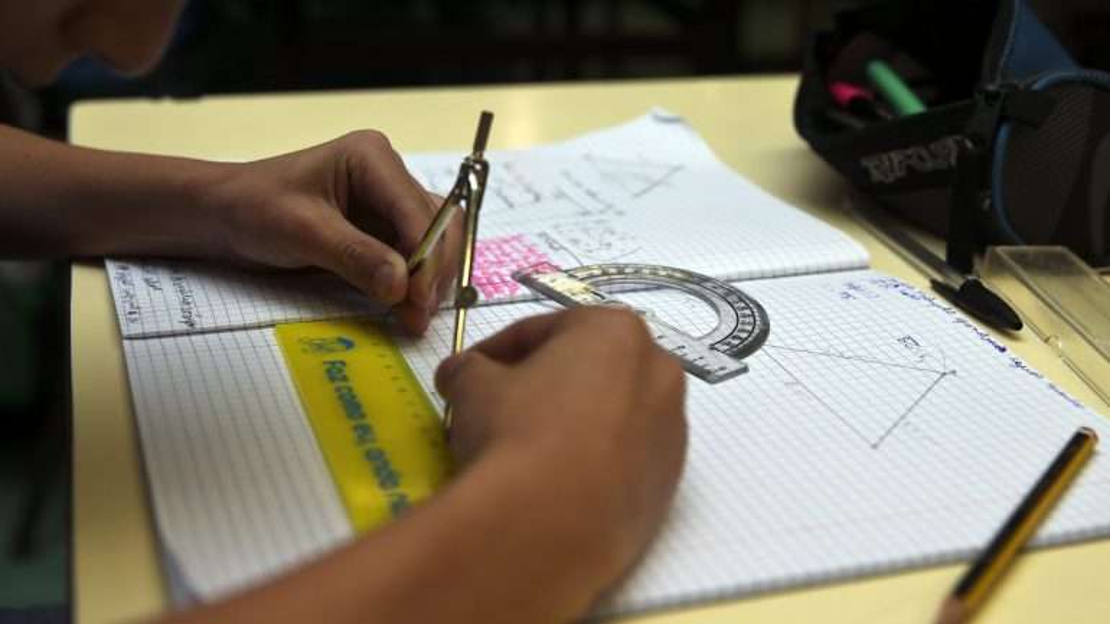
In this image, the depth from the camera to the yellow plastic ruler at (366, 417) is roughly 0.64m.
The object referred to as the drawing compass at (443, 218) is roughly 0.12m long.
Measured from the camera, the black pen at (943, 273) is 0.79m away.
